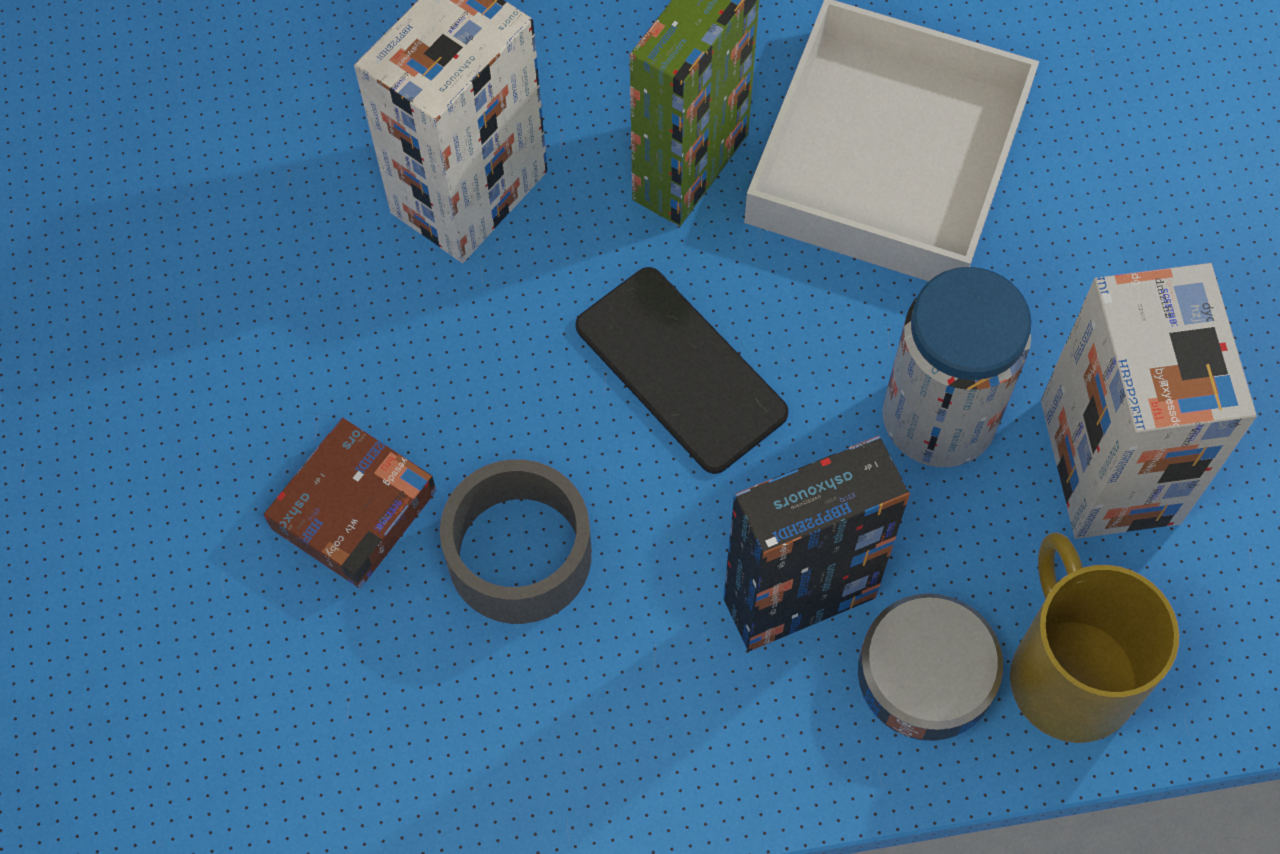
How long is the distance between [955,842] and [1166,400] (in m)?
1.076

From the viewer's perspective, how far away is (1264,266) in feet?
4.282

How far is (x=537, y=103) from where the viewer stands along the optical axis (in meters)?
1.255

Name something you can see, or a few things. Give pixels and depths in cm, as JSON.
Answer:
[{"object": "jar", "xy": [956, 366], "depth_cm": 111.7}, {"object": "box", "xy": [812, 542], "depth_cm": 105.3}]

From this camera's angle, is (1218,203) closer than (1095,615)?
No

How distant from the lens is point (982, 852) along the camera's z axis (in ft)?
6.719

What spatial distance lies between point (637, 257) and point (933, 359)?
266mm

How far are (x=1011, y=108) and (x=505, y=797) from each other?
0.593 metres

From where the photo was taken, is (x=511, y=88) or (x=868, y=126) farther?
(x=868, y=126)

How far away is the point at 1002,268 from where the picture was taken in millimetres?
1306

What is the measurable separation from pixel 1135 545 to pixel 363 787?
50.6 centimetres

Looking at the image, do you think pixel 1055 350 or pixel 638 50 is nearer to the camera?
pixel 638 50

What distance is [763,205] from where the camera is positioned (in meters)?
1.291

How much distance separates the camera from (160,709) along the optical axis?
3.893 ft

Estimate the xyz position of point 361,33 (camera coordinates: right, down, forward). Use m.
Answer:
(-0.200, -0.282, 1.386)

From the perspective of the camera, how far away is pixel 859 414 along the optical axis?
1.263 metres

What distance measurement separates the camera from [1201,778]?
116.5cm

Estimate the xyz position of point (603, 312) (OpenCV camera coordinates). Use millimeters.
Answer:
(-24, -76, 1285)
